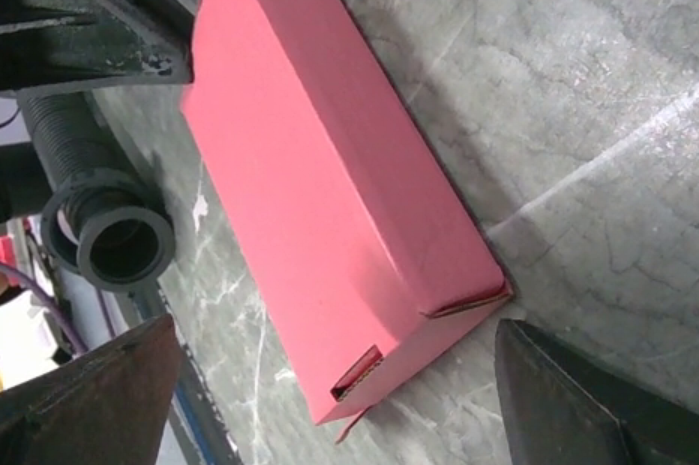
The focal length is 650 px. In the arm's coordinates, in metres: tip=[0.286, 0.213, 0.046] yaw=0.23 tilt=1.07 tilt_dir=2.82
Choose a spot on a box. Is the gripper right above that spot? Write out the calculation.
Box: at (375, 269)
Where the gripper would land: (373, 321)
Gap right in the picture ≈ 0.000 m
Gap up in the picture ≈ 0.014 m
Picture right, in the arm's axes = (cos(yaw), sin(yaw)) = (cos(0.23), sin(0.23)) = (0.974, 0.228)
Picture up, in the arm's axes = (-sin(yaw), cos(yaw)) = (-0.228, 0.974)
Move = gap right × picture right + gap up × picture up = 0.000 × (0.974, 0.228) + 0.014 × (-0.228, 0.974) = (-0.003, 0.014) m
Goal = tip + move = (0.286, 0.213) + (-0.003, 0.014) = (0.283, 0.227) m
Distance to move = √((-0.003)² + 0.014²) = 0.014 m
Lined up (within 0.02 m)? 0.014 < 0.02, so yes
